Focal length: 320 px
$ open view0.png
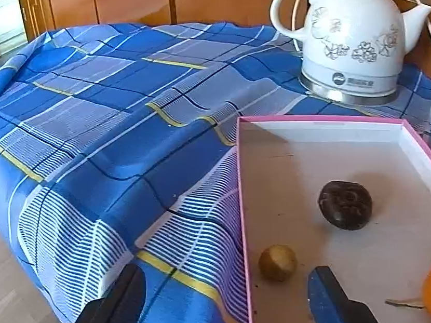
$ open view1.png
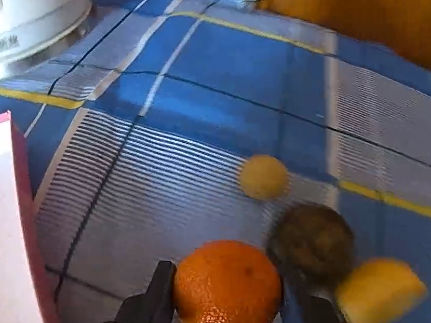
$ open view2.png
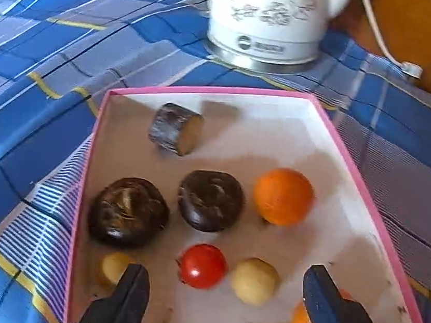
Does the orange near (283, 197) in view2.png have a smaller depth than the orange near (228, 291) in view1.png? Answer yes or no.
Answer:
No
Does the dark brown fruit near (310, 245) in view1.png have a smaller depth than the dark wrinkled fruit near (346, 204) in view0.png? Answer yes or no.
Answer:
Yes
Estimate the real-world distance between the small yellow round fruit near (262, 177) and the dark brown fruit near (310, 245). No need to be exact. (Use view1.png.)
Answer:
0.05 m
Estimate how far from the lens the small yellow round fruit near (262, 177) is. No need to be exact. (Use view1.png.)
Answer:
0.17 m
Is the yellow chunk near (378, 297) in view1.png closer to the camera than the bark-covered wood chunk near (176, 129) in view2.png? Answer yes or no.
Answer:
Yes
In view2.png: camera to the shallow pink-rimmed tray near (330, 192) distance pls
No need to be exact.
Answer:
0.24 m
